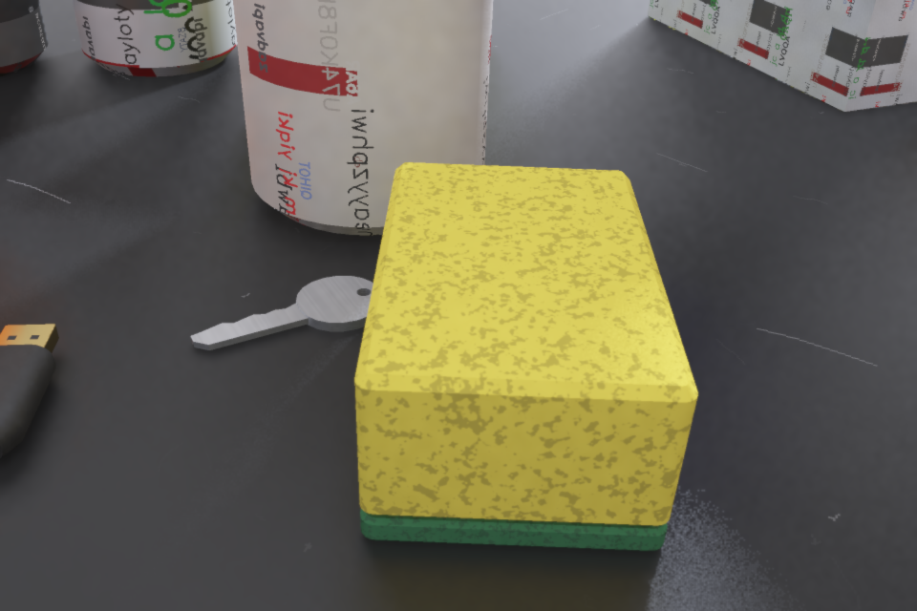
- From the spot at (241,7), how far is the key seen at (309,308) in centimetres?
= 8.9
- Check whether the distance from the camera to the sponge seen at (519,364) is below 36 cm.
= Yes
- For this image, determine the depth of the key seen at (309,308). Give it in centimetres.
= 23.7
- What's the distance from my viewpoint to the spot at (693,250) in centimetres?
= 27.7
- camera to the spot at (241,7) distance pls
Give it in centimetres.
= 25.2
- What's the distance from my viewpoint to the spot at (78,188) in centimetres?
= 29.8
